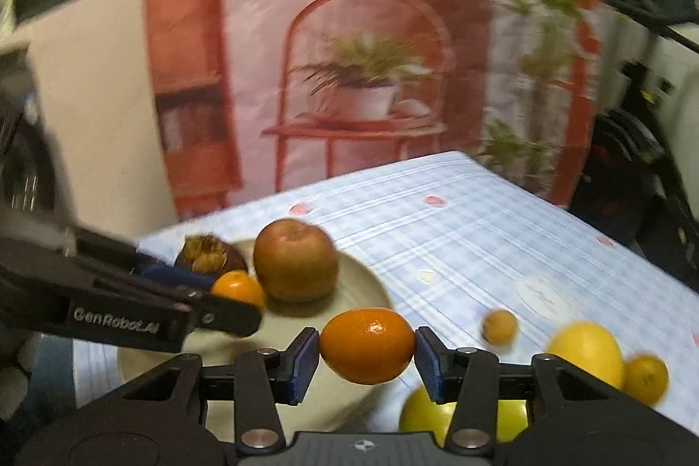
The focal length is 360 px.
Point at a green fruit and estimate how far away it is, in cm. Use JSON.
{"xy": [425, 412], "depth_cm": 16.0}
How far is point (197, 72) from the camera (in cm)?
69.0
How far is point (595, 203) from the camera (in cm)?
104.5
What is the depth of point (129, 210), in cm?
116.5
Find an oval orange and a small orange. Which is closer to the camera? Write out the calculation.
Oval orange: pixel (367, 346), depth: about 12.5 cm
Small orange: pixel (646, 378), depth: about 16.4 cm
Depths: 12.5 < 16.4
Answer: oval orange
